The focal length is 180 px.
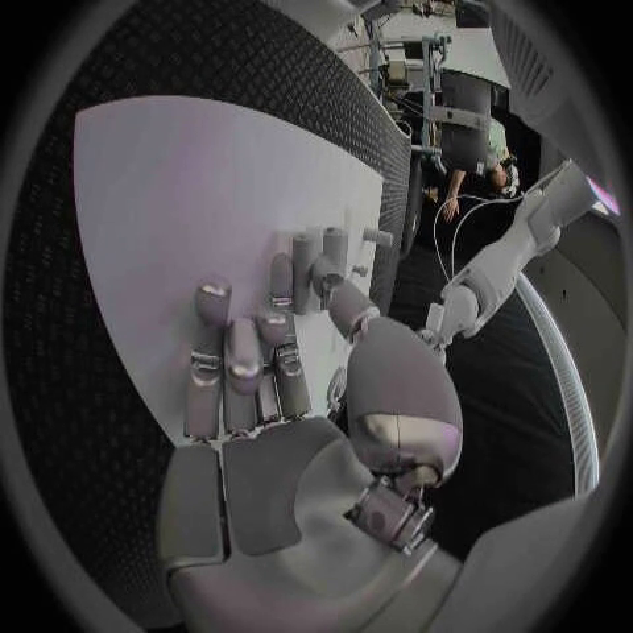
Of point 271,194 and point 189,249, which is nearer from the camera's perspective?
point 189,249

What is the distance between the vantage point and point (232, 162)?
8.1 centimetres

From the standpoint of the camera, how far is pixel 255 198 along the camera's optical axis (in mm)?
100

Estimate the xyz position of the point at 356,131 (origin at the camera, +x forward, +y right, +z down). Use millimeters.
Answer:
(178, 59, -190)

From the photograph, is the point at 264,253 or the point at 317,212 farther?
the point at 317,212

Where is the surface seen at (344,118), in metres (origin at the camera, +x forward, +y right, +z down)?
(0.152, 0.038, -0.178)

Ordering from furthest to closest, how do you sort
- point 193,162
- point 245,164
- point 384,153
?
point 384,153 → point 245,164 → point 193,162

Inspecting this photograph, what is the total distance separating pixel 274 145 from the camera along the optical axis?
9.8cm

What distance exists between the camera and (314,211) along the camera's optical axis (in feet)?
0.488

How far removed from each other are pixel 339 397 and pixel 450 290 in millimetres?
326

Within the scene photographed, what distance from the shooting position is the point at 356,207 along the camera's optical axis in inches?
8.40

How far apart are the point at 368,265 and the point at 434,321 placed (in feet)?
0.653

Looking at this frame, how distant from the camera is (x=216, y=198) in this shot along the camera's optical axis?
81 mm

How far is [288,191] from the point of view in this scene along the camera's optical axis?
4.69 inches

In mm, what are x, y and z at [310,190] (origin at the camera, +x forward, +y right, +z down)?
(137, -1, -85)

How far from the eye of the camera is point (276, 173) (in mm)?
106

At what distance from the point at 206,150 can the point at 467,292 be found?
18.13 inches

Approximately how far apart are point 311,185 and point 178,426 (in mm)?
181

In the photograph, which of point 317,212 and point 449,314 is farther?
point 449,314

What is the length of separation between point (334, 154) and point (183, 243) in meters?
0.152

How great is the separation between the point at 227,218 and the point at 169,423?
0.362 ft

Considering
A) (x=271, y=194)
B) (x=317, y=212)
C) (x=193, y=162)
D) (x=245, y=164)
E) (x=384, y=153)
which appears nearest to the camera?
(x=193, y=162)

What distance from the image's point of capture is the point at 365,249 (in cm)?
28.0
